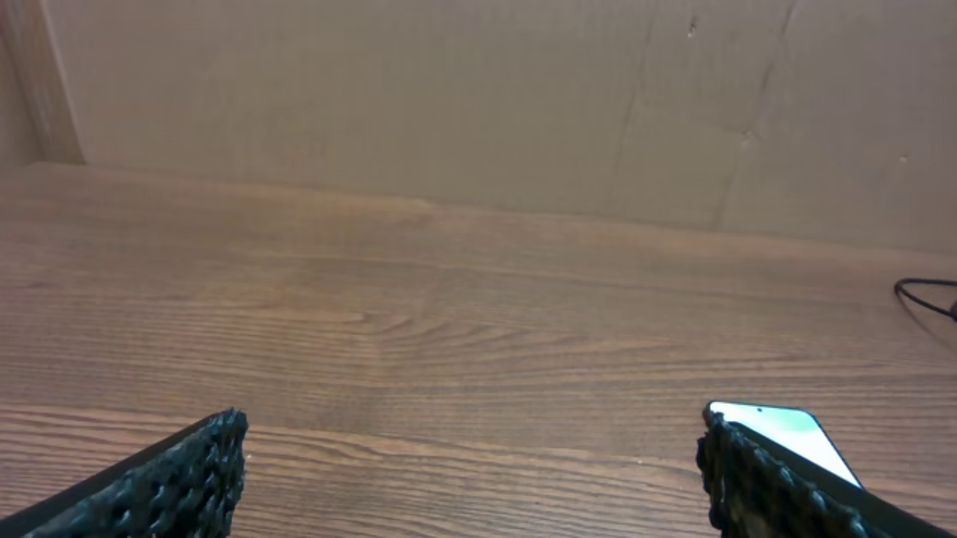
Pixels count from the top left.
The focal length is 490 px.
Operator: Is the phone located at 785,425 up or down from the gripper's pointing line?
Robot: Down
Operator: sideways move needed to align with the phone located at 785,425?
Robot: Right: 8.0 inches
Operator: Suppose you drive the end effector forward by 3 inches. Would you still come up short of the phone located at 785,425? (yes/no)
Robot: Yes
